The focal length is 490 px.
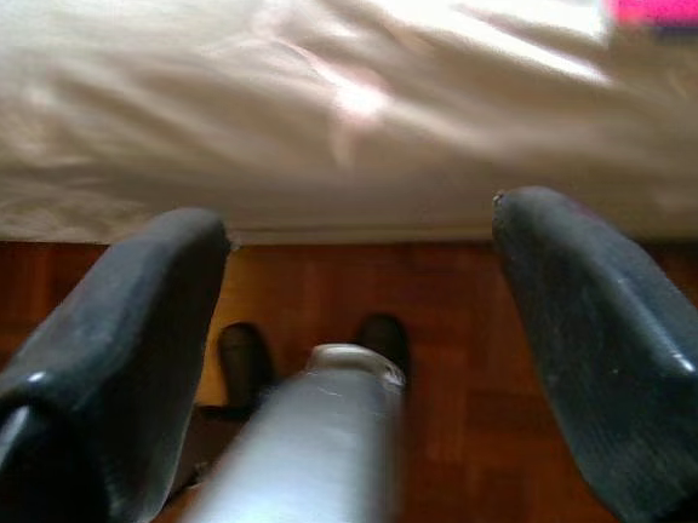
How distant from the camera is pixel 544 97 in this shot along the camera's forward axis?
0.765ft

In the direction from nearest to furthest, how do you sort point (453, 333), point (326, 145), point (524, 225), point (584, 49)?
point (524, 225)
point (584, 49)
point (326, 145)
point (453, 333)

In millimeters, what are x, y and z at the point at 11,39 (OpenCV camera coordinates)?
(-188, -124, 268)

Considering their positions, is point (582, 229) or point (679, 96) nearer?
point (582, 229)

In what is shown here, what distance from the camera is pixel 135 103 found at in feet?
0.899

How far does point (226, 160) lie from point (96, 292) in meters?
0.243

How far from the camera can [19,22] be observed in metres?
0.265

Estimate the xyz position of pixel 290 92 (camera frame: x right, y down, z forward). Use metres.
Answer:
(-0.032, -0.090, 0.255)

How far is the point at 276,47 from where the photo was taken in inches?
9.70

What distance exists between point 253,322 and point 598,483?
26.80 inches

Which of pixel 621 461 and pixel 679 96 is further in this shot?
pixel 679 96

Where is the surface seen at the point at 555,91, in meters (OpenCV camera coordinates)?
(0.099, -0.082, 0.230)

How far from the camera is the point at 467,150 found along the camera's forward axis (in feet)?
0.857

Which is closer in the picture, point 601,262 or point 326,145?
point 601,262

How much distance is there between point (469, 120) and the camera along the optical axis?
0.247m

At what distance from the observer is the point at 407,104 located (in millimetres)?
248

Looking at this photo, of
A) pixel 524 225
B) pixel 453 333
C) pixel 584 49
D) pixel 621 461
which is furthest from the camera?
pixel 453 333

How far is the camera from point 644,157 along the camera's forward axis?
0.828 feet

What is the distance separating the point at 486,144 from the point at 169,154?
0.189m

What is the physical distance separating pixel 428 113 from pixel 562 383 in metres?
0.199

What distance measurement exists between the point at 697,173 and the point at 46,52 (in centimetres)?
36.5

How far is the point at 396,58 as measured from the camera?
0.782ft

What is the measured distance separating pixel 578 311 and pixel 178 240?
61 millimetres
